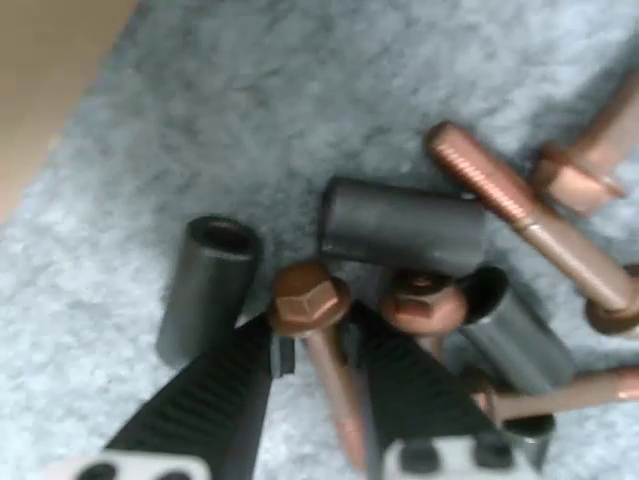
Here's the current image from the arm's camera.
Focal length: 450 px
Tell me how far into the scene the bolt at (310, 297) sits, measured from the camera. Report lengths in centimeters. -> Its depth is about 9.9 centimeters.
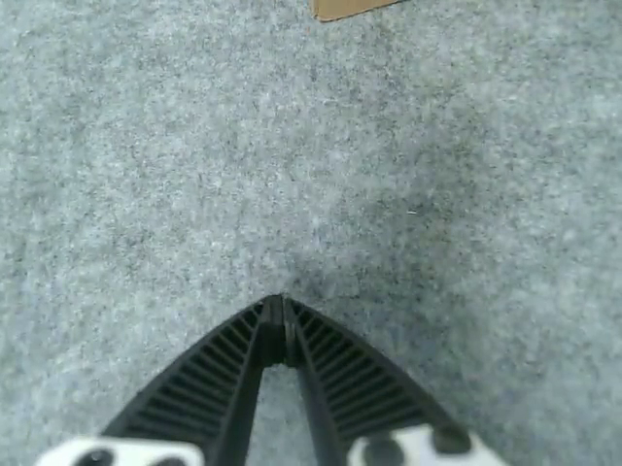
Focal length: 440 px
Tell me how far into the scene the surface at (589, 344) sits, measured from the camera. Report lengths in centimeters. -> Its depth is about 15.4 centimeters.
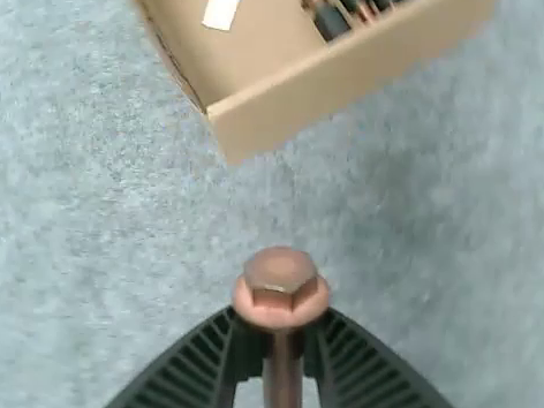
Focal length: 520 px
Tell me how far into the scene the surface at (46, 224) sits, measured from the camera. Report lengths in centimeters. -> Its depth is about 33.1 centimeters.
